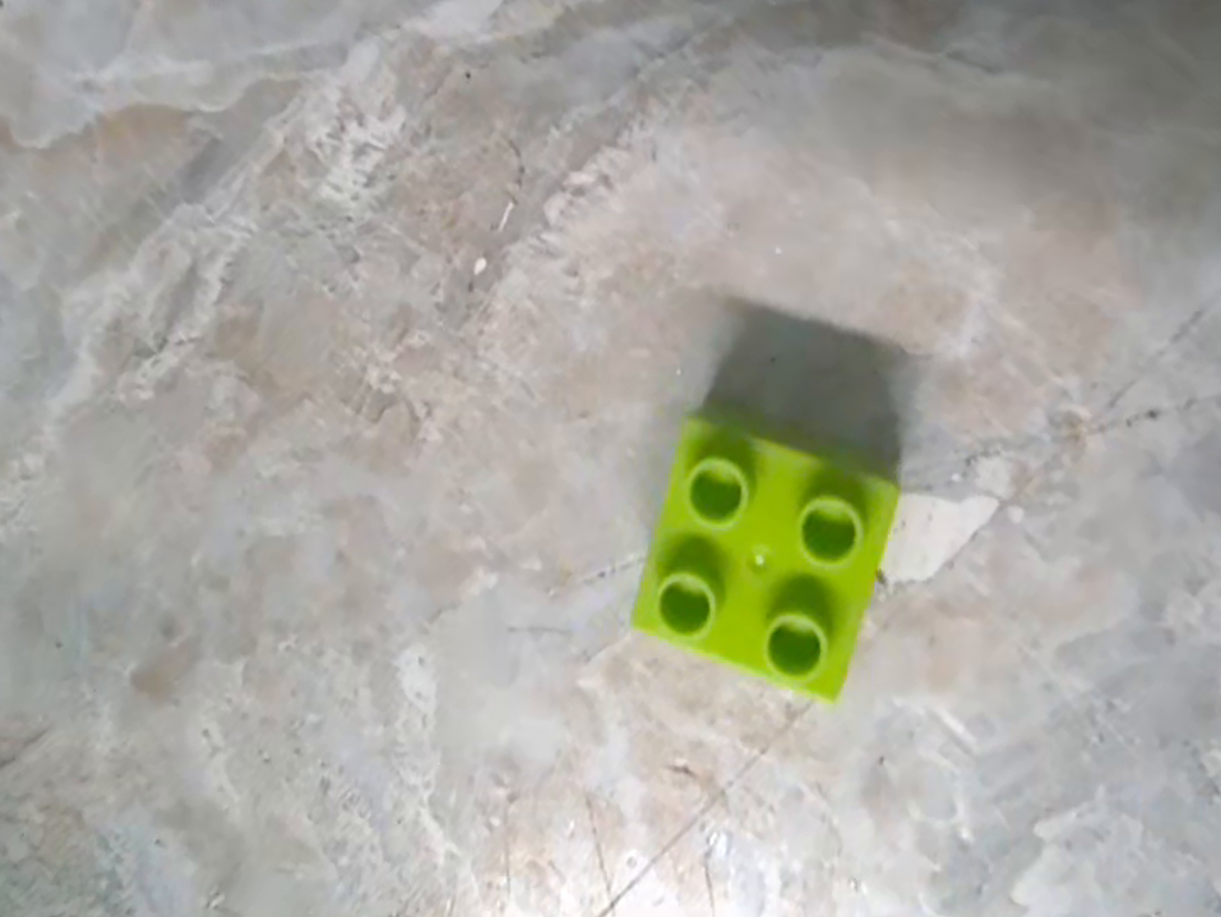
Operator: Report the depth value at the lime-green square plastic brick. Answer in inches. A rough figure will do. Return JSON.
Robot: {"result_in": 6}
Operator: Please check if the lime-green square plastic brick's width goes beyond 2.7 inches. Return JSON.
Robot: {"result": false}
